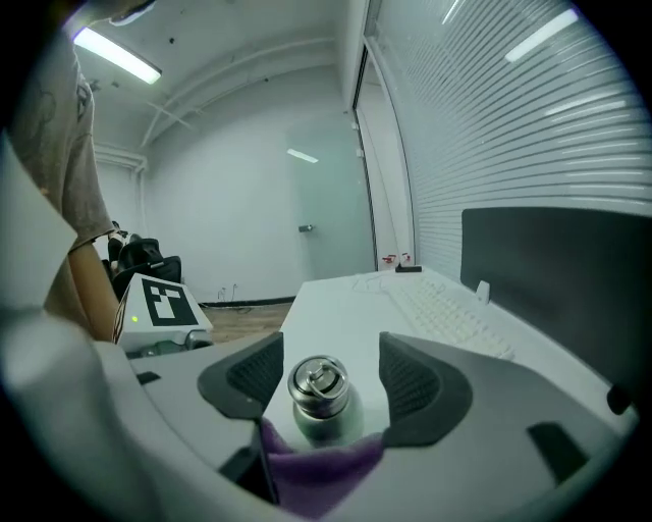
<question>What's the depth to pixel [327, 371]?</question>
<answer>I'd say 11.4 cm.</answer>
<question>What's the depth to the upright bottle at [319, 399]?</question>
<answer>I'd say 9.7 cm.</answer>
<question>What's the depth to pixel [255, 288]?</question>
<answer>I'd say 213.3 cm.</answer>
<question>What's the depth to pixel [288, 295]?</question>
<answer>I'd say 213.4 cm.</answer>
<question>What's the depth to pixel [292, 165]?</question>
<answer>I'd say 169.4 cm.</answer>
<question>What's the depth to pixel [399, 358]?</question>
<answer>I'd say 6.7 cm.</answer>
